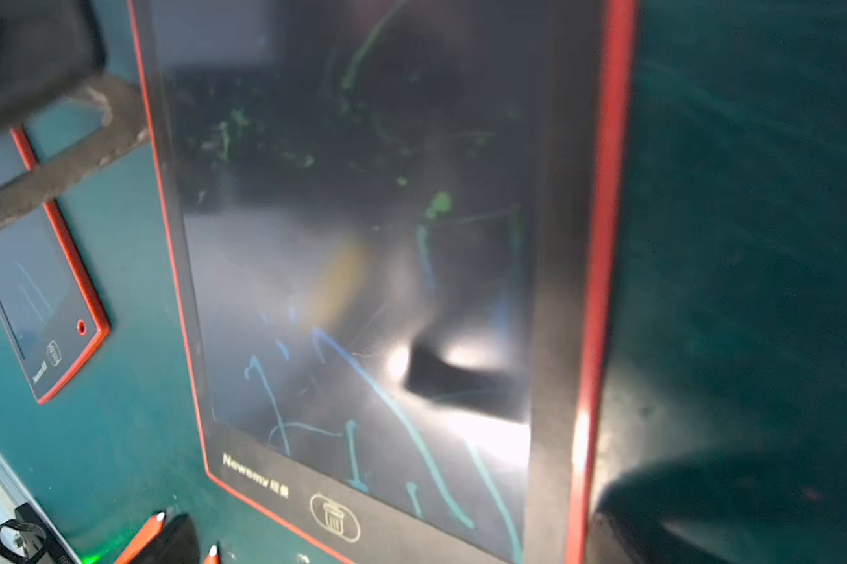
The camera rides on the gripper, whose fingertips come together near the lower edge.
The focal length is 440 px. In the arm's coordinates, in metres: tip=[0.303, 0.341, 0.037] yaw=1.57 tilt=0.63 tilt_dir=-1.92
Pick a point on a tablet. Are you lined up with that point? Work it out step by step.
Tablet: pixel (388, 83)
Where the gripper would land if lowered vertically: (453, 488)
Offset right in the image ≈ -0.018 m
Offset up in the image ≈ 0.092 m
Image right, in the arm's axes = (cos(yaw), sin(yaw)) = (cos(1.57), sin(1.57)) = (0.001, 1.000)
Image up, in the arm's axes = (-sin(yaw), cos(yaw)) = (-1.000, 0.001)
Move = offset right × image right + offset up × image up = -0.018 × (0.001, 1.000) + 0.092 × (-1.000, 0.001) = (-0.092, -0.018) m
Goal = tip + move = (0.303, 0.341) + (-0.092, -0.018) = (0.211, 0.323) m
Distance to move = √((-0.092)² + (-0.018)²) = 0.094 m
Lined up (within 0.02 m)? 0.094 ≥ 0.02, so no
